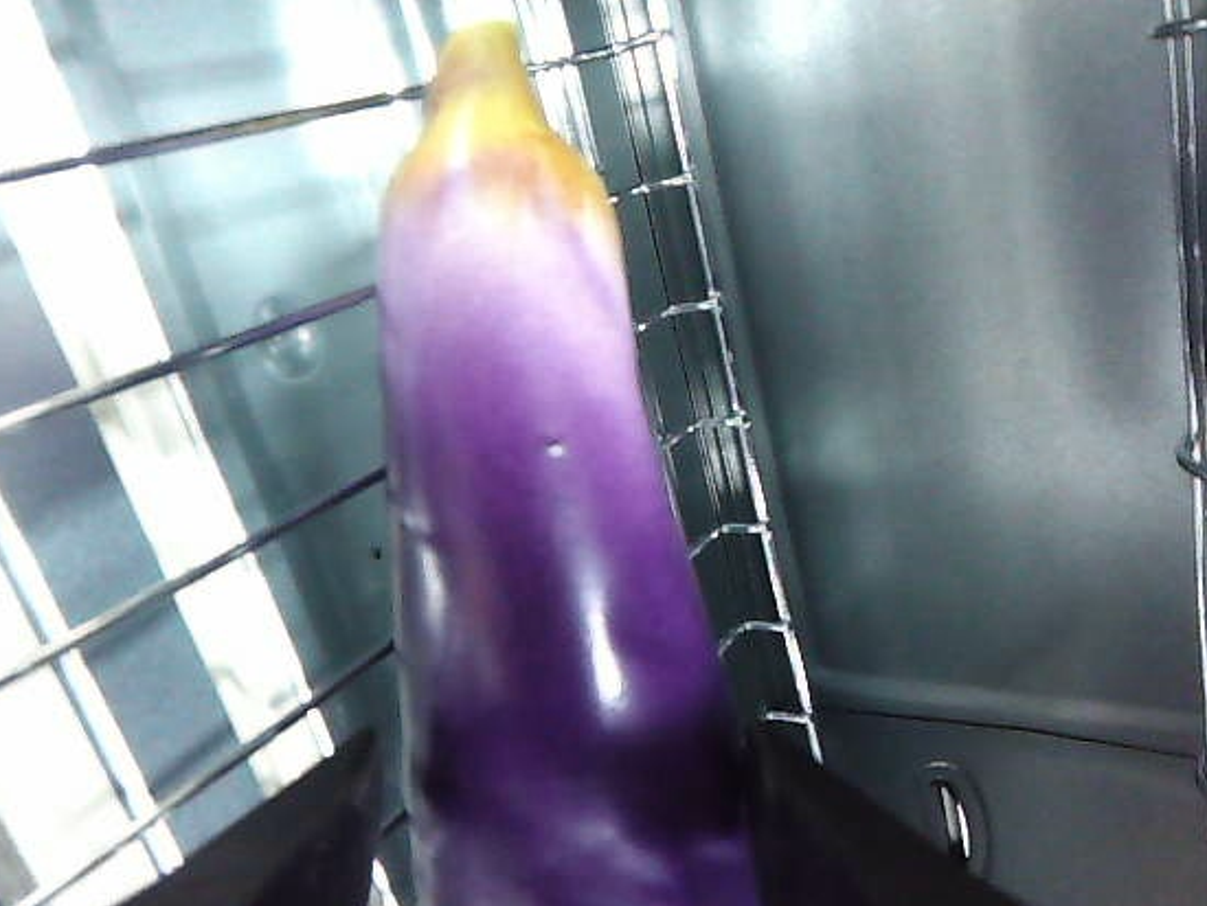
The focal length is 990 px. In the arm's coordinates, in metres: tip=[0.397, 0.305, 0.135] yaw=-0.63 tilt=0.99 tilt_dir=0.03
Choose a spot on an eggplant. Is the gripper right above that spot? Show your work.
Eggplant: at (545, 615)
Where the gripper would land: (569, 758)
Gap right in the picture ≈ -0.017 m
Gap up in the picture ≈ 0.017 m
Picture right, in the arm's axes = (cos(yaw), sin(yaw)) = (cos(-0.63), sin(-0.63)) = (0.808, -0.589)
Picture up, in the arm's axes = (-sin(yaw), cos(yaw)) = (0.589, 0.808)
Move = gap right * picture right + gap up * picture up = -0.017 * (0.808, -0.589) + 0.017 * (0.589, 0.808) = (-0.004, 0.024) m
Target = tip + move = (0.397, 0.305) + (-0.004, 0.024) = (0.393, 0.329) m
Length of the move = sqrt((-0.004)^2 + 0.024^2) = 0.024 m
Lined up (within 0.02 m)? 0.024 >= 0.02, so no
